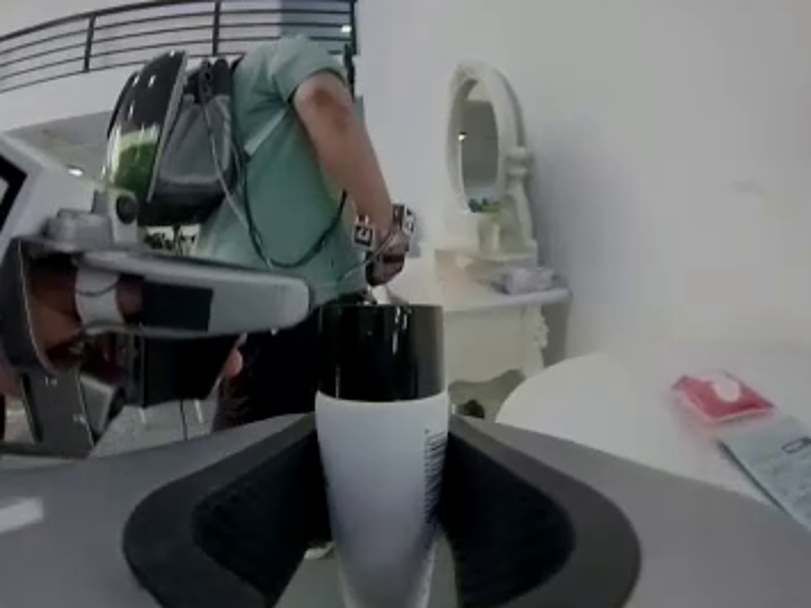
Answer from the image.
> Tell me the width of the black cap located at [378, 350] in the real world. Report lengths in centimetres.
approximately 3.0 cm
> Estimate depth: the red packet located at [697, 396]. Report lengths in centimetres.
approximately 28.1 cm
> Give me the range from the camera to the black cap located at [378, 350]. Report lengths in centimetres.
approximately 7.7 cm
